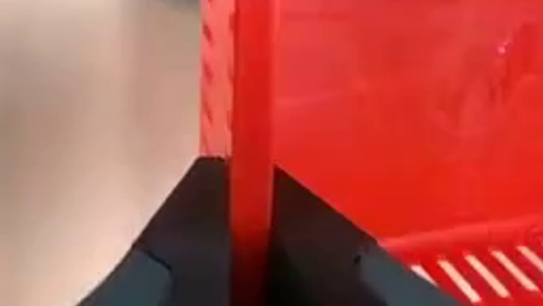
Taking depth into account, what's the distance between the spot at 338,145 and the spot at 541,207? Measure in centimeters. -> 6.7 centimetres
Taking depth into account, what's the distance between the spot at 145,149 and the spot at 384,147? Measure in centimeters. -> 12.3 centimetres
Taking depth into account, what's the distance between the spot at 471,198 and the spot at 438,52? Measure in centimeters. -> 4.4 centimetres
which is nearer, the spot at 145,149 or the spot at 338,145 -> the spot at 338,145
